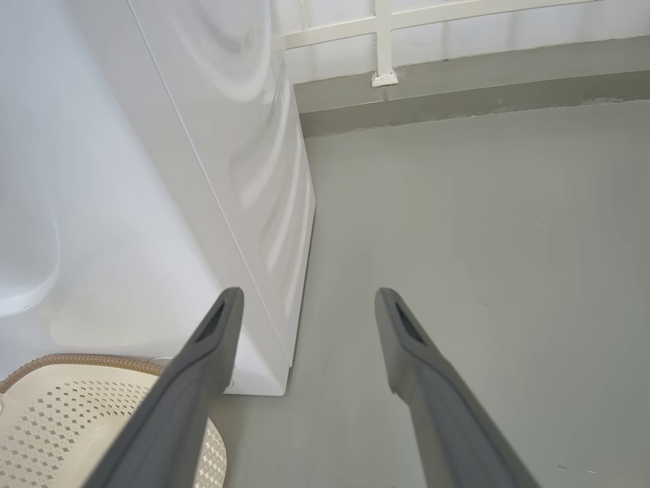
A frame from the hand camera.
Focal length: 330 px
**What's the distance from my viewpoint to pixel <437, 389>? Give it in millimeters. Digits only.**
70

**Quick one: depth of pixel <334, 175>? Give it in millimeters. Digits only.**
805

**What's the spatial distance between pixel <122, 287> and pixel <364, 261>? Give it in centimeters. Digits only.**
40.4

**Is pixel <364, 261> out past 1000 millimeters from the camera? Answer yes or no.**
no

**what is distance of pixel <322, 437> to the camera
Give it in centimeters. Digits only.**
39.4

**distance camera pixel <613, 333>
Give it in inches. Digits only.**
17.2

